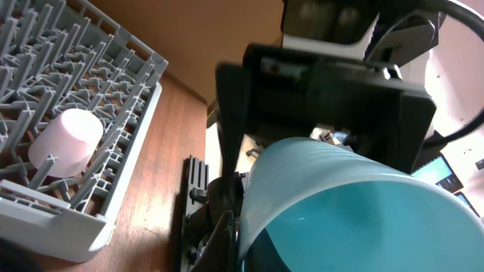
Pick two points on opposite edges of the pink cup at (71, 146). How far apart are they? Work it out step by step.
True size ≈ 6.7 cm
Edge pixels: (48, 127), (87, 160)
Size in pixels = sqrt((87 - 48)^2 + (160 - 127)^2) = 51 px
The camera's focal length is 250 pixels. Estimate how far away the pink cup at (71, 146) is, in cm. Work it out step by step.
Depth = focal length * true size / size in pixels = 250 * 6.7 / 51 = 32.8 cm
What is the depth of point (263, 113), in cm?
17.3
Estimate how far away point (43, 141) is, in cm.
33.1
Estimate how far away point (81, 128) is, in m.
0.335
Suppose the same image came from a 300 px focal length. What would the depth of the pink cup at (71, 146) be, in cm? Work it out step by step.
Depth = focal length * true size / size in pixels = 300 * 6.7 / 51 = 39.4 cm
